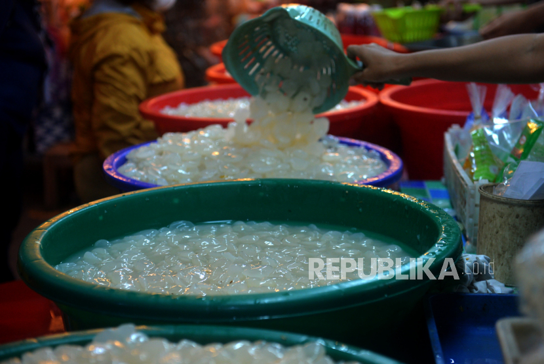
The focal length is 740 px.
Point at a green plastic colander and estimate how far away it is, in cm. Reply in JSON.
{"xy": [288, 44], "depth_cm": 127.3}
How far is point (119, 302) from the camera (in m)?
0.741
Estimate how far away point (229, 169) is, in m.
1.214
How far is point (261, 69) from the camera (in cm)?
132.8
